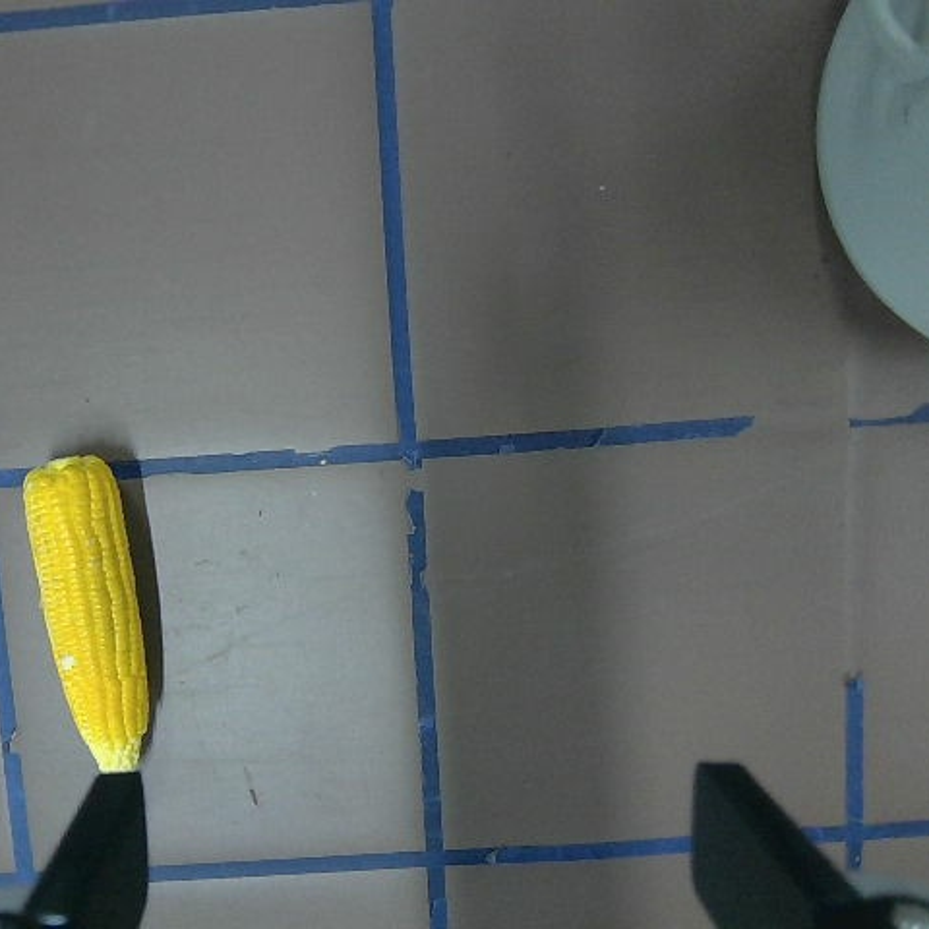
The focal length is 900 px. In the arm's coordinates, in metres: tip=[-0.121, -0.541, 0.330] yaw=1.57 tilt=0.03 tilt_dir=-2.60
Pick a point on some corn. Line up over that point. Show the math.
Corn: at (80, 550)
Spot straight below the gripper: (379, 517)
Offset right in the image ≈ -0.156 m
Offset up in the image ≈ -0.008 m
Image right, in the arm's axes = (cos(yaw), sin(yaw)) = (cos(1.57), sin(1.57)) = (0.001, 1.000)
Image up, in the arm's axes = (-sin(yaw), cos(yaw)) = (-1.000, 0.001)
Move = offset right · image right + offset up · image up = -0.156 · (0.001, 1.000) + (-0.008) · (-1.000, 0.001) = (0.008, -0.156) m
Goal = tip + move = (-0.121, -0.541) + (0.008, -0.156) = (-0.113, -0.697) m
Distance to move = √(0.008² + (-0.156)²) = 0.156 m
Lined up already (within 0.02 m)? 0.156 ≥ 0.02, so no
